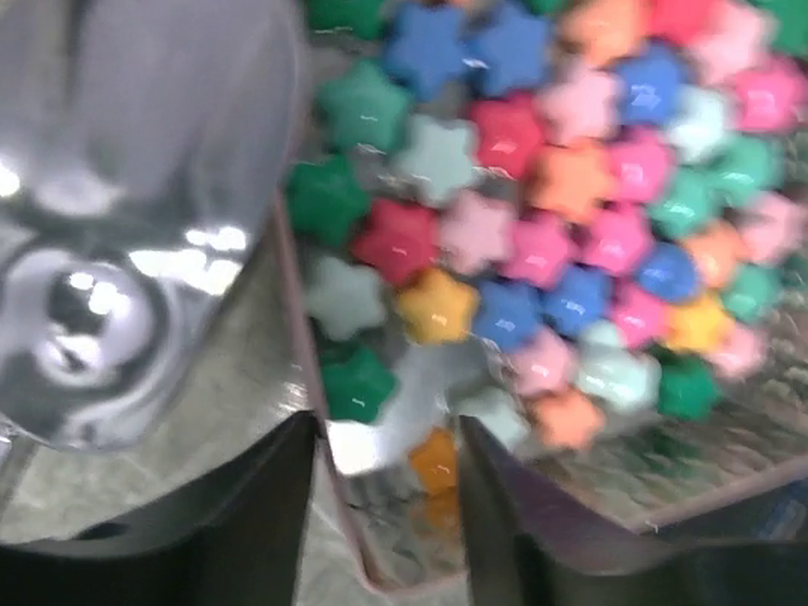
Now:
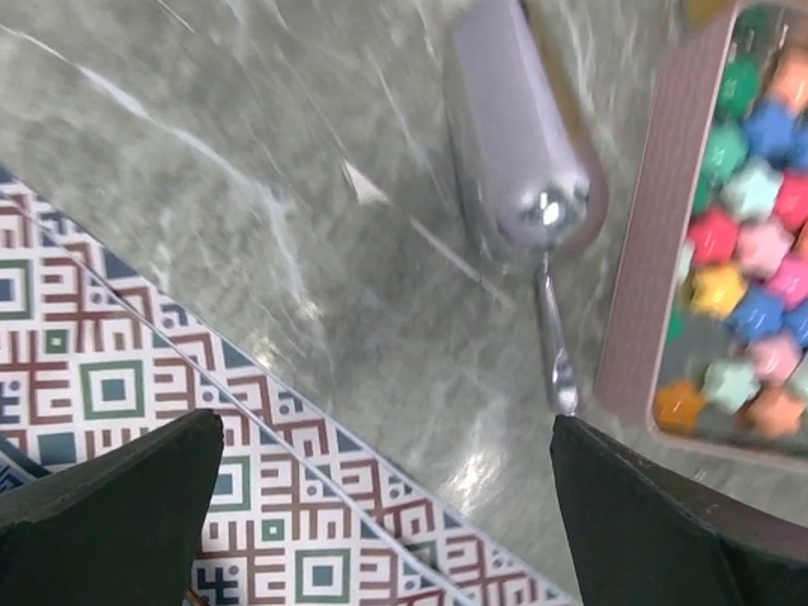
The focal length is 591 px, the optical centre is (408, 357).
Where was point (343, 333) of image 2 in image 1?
out of view
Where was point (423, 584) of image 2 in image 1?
out of view
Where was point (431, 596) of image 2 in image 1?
out of view
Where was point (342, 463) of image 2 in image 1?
out of view
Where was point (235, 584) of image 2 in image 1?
out of view
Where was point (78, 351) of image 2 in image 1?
out of view
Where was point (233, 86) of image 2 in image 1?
out of view
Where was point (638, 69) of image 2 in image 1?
out of view
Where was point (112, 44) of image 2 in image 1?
out of view
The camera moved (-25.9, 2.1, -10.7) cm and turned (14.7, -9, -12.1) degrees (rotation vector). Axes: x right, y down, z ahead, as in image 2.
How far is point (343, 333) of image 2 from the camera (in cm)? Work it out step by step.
Match in image 1: out of view, so can't triangulate
Estimated depth: about 26.1 cm
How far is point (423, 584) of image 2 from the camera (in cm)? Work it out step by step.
Match in image 1: out of view, so can't triangulate
Estimated depth: about 27.3 cm
